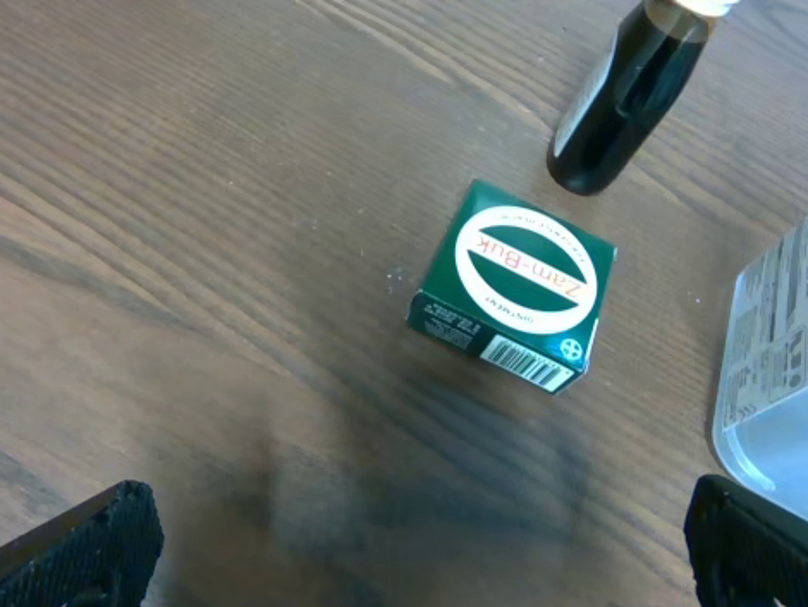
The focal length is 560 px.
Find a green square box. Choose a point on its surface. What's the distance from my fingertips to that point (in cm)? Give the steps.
Where the fingertips would meet: at (404, 508), depth ≈ 9.5 cm
Green square box: at (506, 301), depth ≈ 19.8 cm
Ahead = object depth − fingertip depth = 19.8 − 9.5 = 10.3 cm
Right of the fingertips ≈ 3.5 cm
Down from the fingertips ≈ -3.7 cm
Distance = √(ahead² + right² + down²) = √(10.3² + 3.5² + (-3.7)²) = 11.5 cm
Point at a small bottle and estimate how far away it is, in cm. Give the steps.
Position in the image: (636, 79)
Edge pixels: (600, 63), (669, 105)
Apparent size = √((669 − 600)² + (105 − 63)²) = 81 px
Actual size ≈ 3.3 cm
Depth = focal length × actual size / apparent size = 560 × 3.3 / 81 = 22.8 cm
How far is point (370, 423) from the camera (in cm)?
19.2
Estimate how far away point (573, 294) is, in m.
0.206
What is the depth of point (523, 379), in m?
0.213
